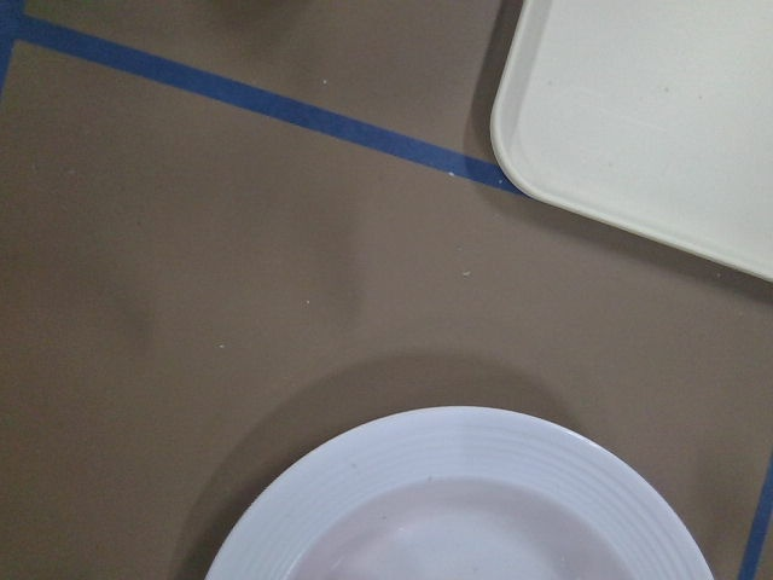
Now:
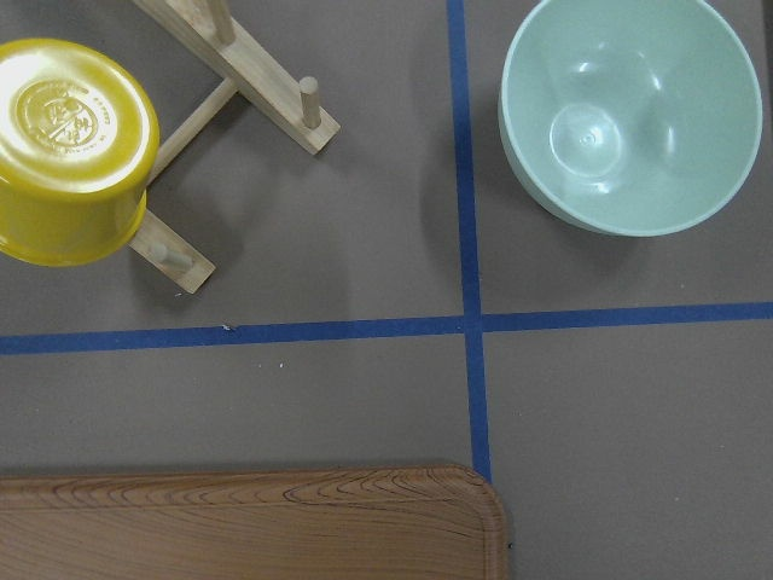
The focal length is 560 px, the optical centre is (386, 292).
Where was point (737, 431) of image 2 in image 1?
[347, 296]
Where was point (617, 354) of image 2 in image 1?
[221, 150]
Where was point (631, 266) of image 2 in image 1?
[276, 45]
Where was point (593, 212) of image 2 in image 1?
out of view
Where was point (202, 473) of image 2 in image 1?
out of view
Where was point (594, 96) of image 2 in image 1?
out of view
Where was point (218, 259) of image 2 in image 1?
out of view
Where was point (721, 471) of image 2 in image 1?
[310, 336]
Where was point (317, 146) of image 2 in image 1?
out of view
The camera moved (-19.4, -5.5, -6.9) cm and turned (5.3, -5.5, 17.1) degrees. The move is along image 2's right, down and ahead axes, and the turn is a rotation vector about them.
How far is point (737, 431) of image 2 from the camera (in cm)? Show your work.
Match in image 1: (347, 296)
Lens distortion: small
Corrected for the turn = (347, 296) rotated by (-5.3, 5.5, -17.1) degrees = (411, 351)
Disparity in x = 411 - 737 = -326 px
Pixels from centre = 411 - 386 = 25 px
Depth = (focal length * move right - pixels from centre * move ahead) / disparity = (560 * (-19.4) - 25 * (-6.9)) / (-326) = (-10864 - (-172.5)) / (-326) = -10691.5 / (-326) = 32.8 cm
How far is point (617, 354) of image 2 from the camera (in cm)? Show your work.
Match in image 1: (221, 150)
Lens distortion: small
Corrected for the turn = (221, 150) rotated by (-5.3, 5.5, -17.1) degrees = (254, 251)
Disparity in x = 254 - 617 = -363 px
Pixels from centre = 254 - 386 = -132 px
Depth = (focal length * move right - pixels from centre * move ahead) / disparity = (560 * (-19.4) - (-132) * (-6.9)) / (-363) = (-10864 - 910.8) / (-363) = -11774.8 / (-363) = 32.4 cm
